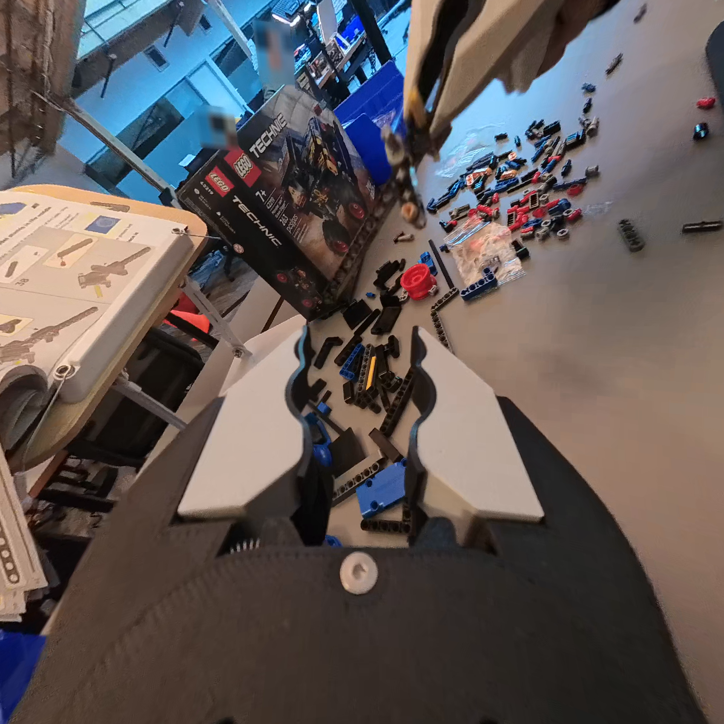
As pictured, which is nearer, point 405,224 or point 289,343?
point 289,343

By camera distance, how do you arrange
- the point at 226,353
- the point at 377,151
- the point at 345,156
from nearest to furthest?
the point at 345,156 < the point at 377,151 < the point at 226,353

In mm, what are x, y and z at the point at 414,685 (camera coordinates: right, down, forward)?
(7, 41, 39)

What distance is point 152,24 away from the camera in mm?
4985

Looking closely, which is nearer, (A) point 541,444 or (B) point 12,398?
(A) point 541,444

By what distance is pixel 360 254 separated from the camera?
1.361ft

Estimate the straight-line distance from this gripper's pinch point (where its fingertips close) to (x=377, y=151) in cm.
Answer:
45.9

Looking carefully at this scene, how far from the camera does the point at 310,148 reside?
1.211ft

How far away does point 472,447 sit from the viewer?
76mm

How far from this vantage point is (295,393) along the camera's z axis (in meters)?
0.099

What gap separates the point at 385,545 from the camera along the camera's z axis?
198mm

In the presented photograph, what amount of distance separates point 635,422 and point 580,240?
0.487 feet

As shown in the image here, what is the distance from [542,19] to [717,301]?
0.531 feet

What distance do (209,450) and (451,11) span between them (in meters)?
0.189

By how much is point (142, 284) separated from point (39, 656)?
1.044 ft

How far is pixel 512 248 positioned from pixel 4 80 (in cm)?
748.2

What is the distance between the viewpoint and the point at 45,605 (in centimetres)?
148.9

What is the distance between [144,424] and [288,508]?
4.751ft

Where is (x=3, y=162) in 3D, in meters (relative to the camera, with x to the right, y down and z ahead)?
(-5.662, -3.148, 4.799)

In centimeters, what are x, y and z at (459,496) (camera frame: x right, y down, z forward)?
(2.1, 2.9, 6.4)

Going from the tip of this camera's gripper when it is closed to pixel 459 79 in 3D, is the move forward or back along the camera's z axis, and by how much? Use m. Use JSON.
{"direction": "back", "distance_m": 0.029}

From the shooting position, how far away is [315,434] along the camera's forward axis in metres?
0.282

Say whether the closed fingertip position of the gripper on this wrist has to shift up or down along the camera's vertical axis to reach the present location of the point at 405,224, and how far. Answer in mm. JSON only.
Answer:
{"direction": "up", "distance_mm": 170}

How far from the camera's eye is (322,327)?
394 mm

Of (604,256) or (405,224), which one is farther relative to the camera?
(405,224)

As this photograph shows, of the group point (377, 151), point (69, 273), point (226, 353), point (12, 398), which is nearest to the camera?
point (12, 398)

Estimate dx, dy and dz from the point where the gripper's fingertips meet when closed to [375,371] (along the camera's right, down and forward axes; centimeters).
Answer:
(1.3, 2.5, 13.5)
